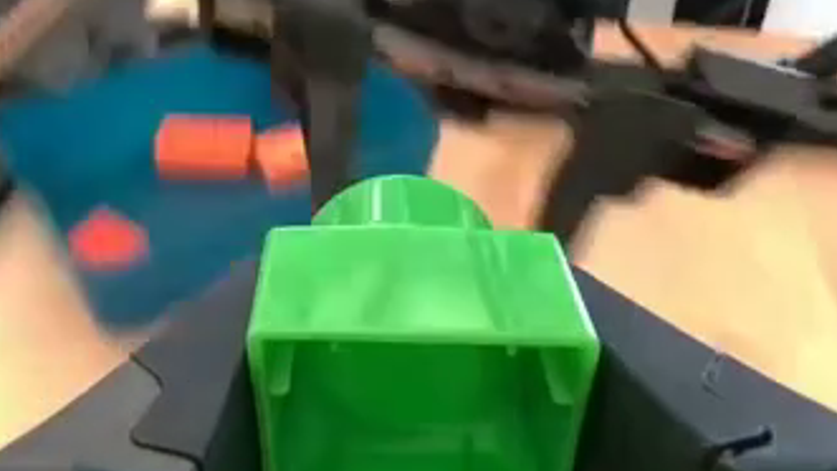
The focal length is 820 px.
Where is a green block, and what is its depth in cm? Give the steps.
Location: (421, 325)
Edge pixels: (256, 391), (587, 391)
Span in the image = 587 − 256 = 331 px
Physical span ≈ 3.0 cm
Depth = focal length × physical span / span in the image = 820 × 3.0 / 331 = 7.4 cm
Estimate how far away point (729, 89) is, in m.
0.223
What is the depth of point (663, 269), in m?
0.507
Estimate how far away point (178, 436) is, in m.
0.062
